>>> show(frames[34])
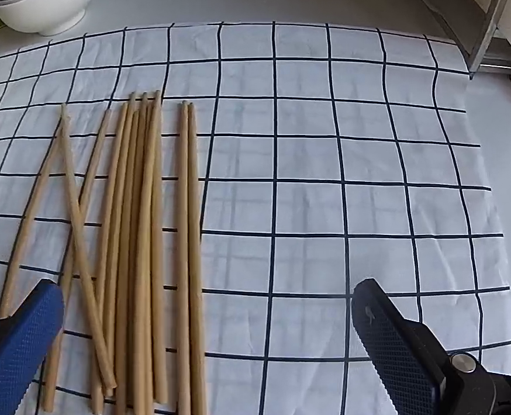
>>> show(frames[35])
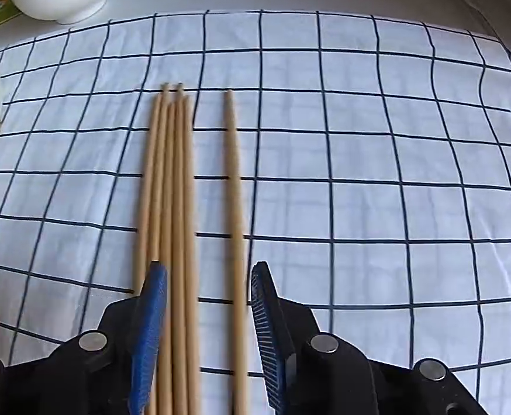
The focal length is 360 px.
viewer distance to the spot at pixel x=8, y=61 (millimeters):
293
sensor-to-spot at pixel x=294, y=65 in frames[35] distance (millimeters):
266
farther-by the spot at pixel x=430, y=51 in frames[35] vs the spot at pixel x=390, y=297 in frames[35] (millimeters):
55
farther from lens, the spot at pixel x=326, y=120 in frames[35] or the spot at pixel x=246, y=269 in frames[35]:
spot at pixel x=326, y=120 in frames[35]
